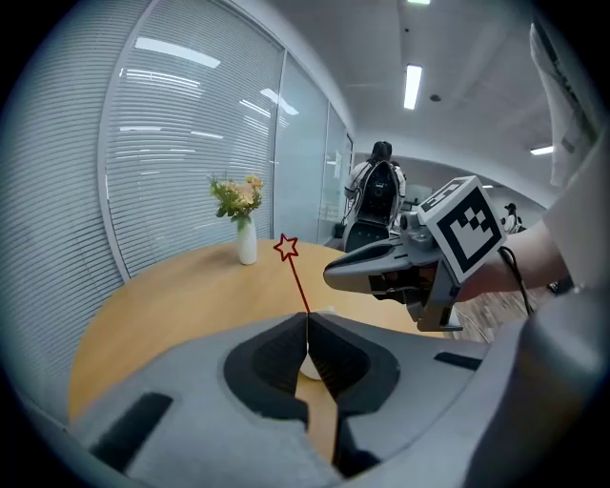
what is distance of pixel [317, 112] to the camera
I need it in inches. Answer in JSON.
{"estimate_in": 55}
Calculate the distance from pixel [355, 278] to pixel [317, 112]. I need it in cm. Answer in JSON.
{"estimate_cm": 207}
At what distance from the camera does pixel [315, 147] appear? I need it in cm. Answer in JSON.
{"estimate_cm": 156}
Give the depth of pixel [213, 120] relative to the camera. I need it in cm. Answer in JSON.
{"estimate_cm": 57}
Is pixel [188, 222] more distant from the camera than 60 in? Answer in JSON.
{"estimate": false}
